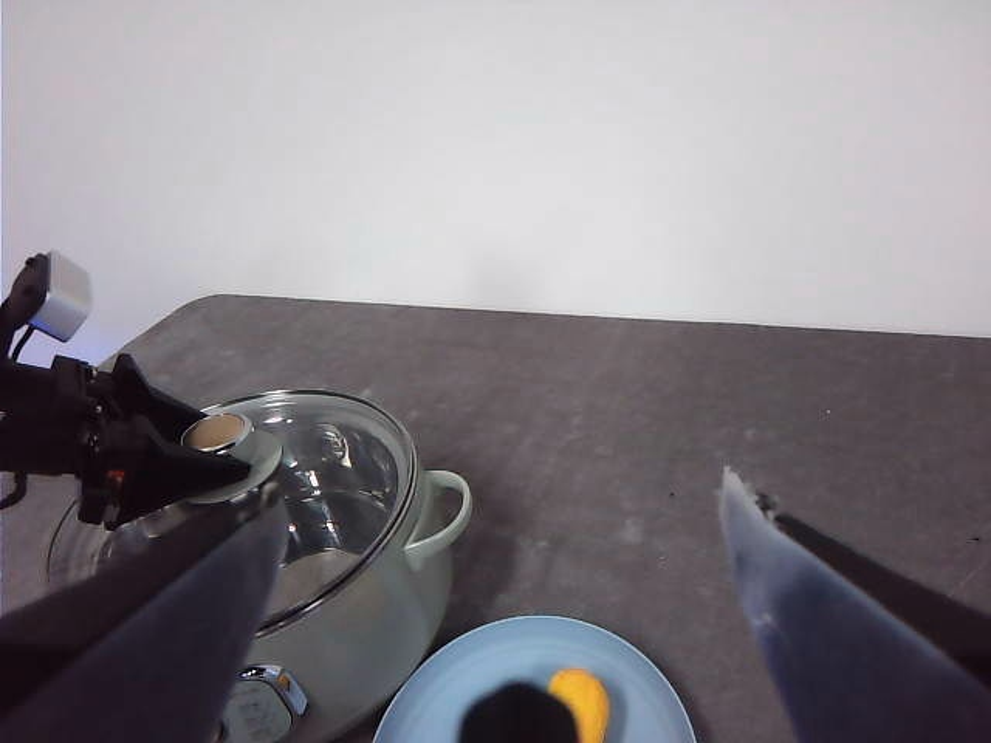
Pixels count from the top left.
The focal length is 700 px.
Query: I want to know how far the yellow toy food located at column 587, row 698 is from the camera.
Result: 42.2 centimeters
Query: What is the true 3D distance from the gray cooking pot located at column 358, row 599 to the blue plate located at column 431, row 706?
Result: 10.6 centimeters
